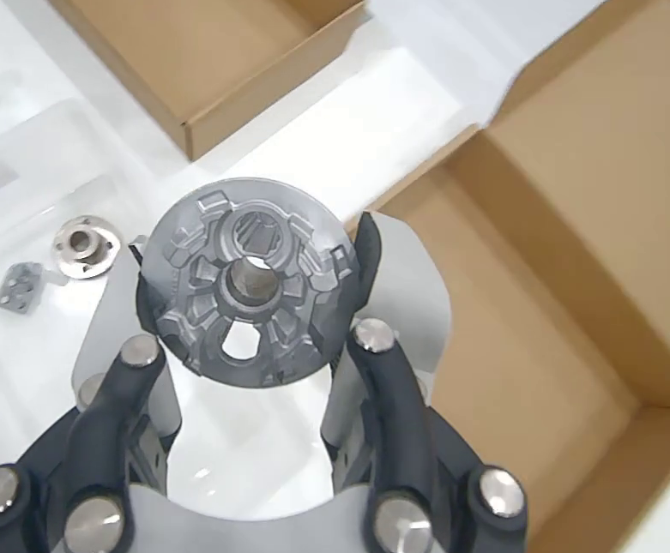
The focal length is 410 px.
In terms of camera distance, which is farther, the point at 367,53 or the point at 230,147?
the point at 367,53

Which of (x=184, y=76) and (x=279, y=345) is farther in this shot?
(x=184, y=76)

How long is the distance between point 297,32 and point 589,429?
471mm

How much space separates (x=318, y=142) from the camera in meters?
0.394

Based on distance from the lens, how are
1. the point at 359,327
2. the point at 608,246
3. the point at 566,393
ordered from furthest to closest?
the point at 566,393 > the point at 608,246 > the point at 359,327

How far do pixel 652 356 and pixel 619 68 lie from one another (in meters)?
0.243

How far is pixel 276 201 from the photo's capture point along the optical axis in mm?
111

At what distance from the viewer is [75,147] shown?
0.330 m

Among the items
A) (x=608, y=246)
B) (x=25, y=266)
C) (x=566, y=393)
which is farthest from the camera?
(x=566, y=393)

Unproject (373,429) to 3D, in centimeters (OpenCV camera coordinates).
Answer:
(0.6, 2.7, 7.8)

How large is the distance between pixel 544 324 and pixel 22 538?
0.428 meters

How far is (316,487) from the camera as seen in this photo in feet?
1.152

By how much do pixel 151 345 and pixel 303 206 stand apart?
53 millimetres

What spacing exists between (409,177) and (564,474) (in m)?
0.293

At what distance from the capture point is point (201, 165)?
14.14 inches

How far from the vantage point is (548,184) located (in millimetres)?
360

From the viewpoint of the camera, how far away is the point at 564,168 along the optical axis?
359 mm

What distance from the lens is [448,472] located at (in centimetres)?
8.1

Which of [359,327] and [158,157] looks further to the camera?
[158,157]

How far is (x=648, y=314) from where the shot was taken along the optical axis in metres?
0.369

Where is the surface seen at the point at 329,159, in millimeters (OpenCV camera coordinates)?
(-6, -107, 394)

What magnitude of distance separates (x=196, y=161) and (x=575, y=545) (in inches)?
17.53

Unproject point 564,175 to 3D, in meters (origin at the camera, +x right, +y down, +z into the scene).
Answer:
(0.189, -0.081, 0.360)
